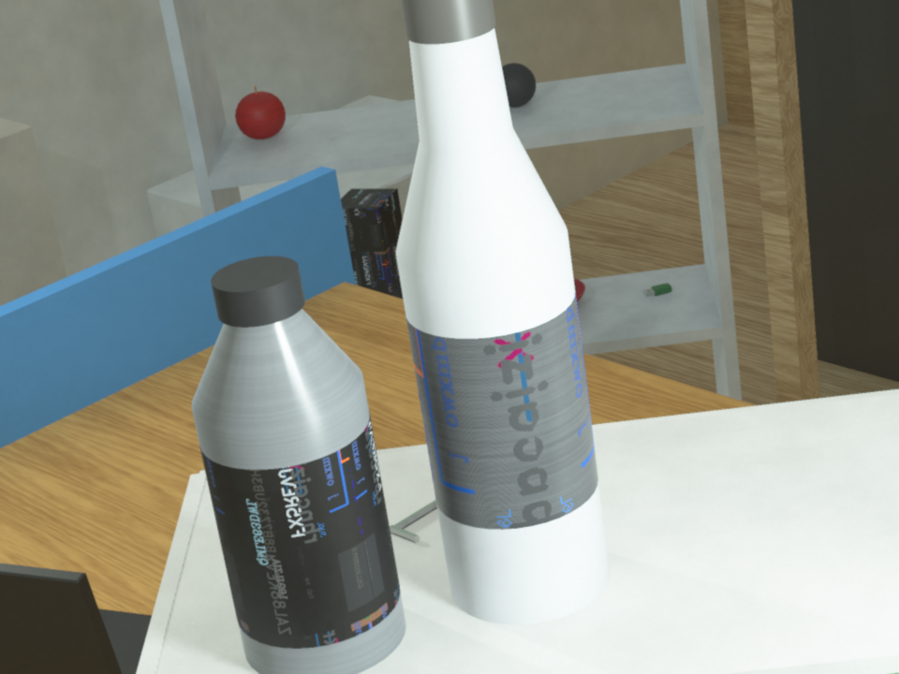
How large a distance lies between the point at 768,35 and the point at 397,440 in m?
1.623

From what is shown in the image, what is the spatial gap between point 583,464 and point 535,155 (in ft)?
12.249

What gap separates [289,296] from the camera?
67.8 cm

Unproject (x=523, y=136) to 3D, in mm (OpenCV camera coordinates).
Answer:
(87, -238, 2405)

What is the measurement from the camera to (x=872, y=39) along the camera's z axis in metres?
3.293

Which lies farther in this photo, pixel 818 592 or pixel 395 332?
pixel 395 332

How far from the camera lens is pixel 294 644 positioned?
2.333 ft

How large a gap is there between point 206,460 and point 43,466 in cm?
97.5

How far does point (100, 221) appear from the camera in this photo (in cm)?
365.6

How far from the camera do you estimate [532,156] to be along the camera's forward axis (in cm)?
442.0

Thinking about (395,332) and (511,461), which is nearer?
(511,461)

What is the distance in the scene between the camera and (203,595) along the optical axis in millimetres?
783

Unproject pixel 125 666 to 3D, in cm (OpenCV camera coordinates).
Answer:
(-21.2, 21.6, 132.7)

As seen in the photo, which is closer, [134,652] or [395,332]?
[134,652]

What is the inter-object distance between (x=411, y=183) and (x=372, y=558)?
0.433 feet

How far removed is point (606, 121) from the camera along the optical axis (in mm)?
2412

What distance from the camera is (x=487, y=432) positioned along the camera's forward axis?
70.1 cm
